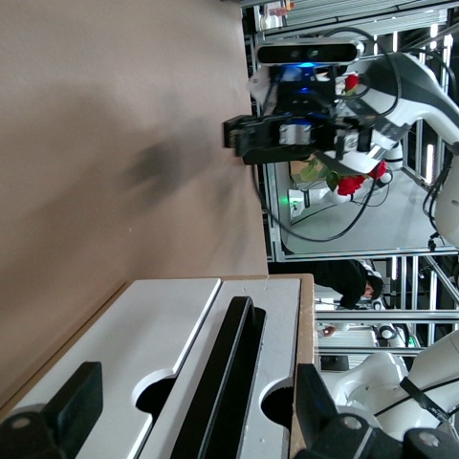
Query: How far across, left or right, is the handle @ (221, 382) from the jaws? I need it in centimetres. A rough figure will do. Format: JSON Use signs: + is right.
Result: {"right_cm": 1}
Query: What up/down adjustment of the end effector, in its own frame, centers it on the handle @ (221, 382)? I need it in centimetres. A rough figure will do. Format: JSON Use signs: + is down.
Result: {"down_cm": 2}
